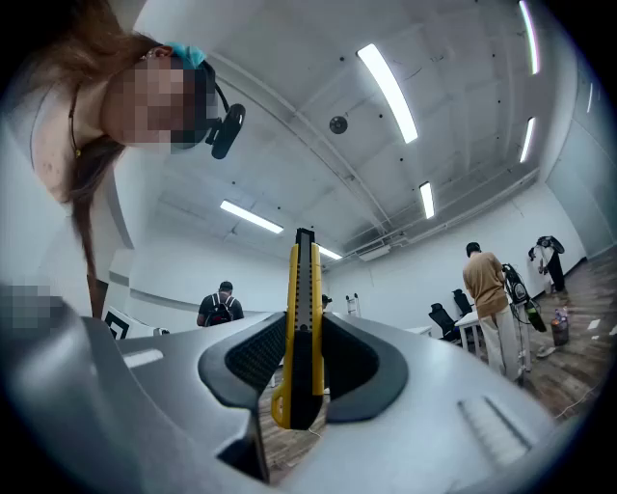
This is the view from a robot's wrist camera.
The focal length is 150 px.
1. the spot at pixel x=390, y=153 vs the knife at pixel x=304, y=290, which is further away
The spot at pixel x=390, y=153.
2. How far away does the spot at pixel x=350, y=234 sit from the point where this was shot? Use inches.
150.2 inches.
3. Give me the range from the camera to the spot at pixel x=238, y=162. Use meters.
1.907 meters.
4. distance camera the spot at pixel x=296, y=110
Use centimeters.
138.0 centimeters.
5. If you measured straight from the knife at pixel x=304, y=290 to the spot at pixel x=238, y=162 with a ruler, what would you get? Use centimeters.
242.5 centimeters.
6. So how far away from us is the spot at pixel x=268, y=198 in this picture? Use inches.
100.3 inches.
